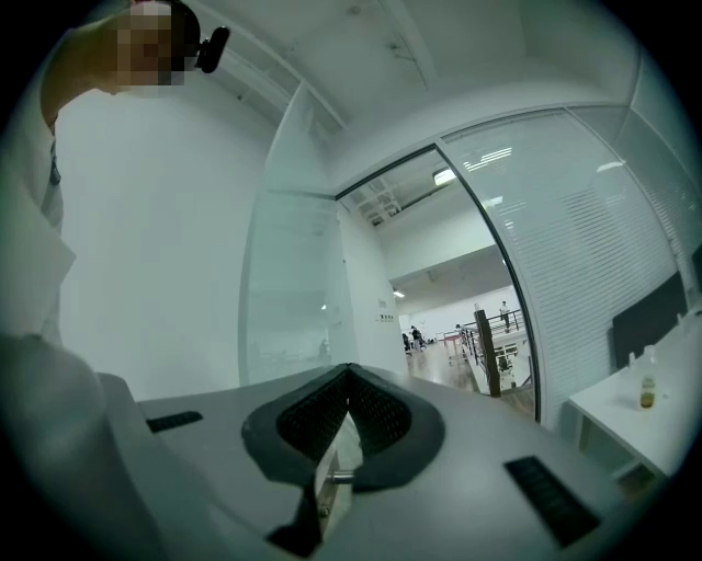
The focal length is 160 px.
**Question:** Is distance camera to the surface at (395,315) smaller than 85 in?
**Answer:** No.

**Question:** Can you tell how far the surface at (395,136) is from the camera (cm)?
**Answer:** Approximately 110.4 cm.

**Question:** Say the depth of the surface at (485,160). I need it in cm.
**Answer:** Approximately 70.2 cm.

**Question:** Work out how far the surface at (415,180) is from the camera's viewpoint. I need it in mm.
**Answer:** Approximately 2421 mm.

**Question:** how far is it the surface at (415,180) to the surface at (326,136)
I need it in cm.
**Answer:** Approximately 162.3 cm.

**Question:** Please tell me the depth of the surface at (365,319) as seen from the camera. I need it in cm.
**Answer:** Approximately 186.7 cm.

